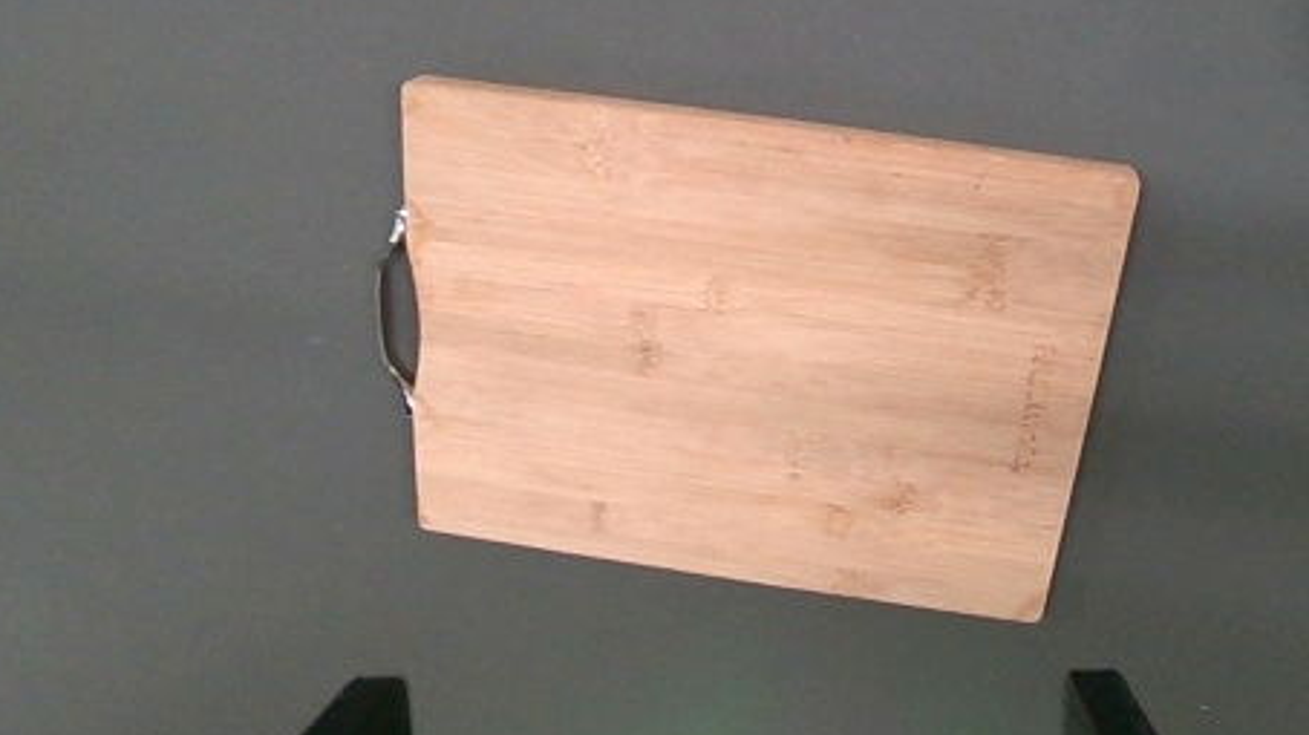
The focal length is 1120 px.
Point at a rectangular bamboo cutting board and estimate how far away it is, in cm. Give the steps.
Location: (762, 355)
Opposite edges: (417, 305), (1094, 397)
Size in the image = √((1094 − 417)² + (397 − 305)²) = 683 px
Actual size ≈ 32.8 cm
Distance from the camera = focal length × actual size ÷ size in the image = 1120 × 32.8 ÷ 683 = 53.8 cm
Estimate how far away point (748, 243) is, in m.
0.51
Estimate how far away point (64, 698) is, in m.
0.68
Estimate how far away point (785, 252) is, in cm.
51.1
